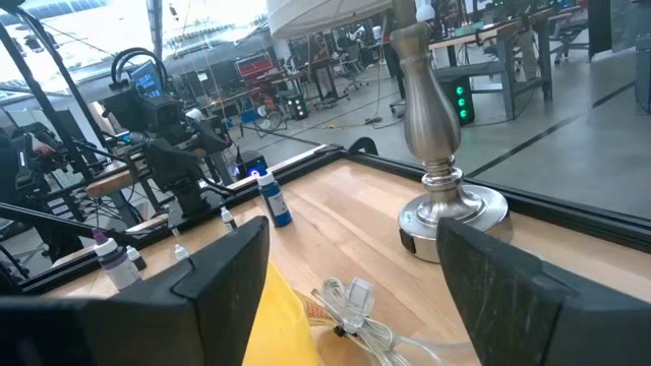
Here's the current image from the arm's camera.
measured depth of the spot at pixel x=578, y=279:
67 millimeters
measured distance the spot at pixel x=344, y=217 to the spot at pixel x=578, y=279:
484 millimeters
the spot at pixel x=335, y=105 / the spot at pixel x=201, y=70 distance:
1754 millimeters
